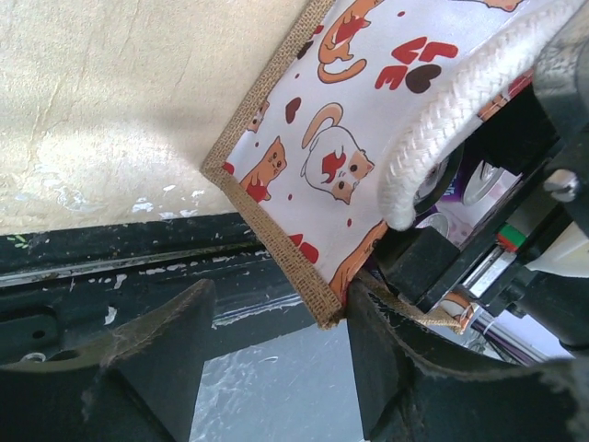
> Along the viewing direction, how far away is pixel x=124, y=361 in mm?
69 mm
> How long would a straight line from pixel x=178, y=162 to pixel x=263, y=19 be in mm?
102 mm
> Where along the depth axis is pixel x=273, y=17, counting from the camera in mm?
219 mm
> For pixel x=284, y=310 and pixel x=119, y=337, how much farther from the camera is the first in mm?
275 mm
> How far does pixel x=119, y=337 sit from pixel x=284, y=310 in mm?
283 mm
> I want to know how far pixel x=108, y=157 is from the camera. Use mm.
202 mm
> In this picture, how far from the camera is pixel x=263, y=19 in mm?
216 mm
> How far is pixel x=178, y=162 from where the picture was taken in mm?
228 mm
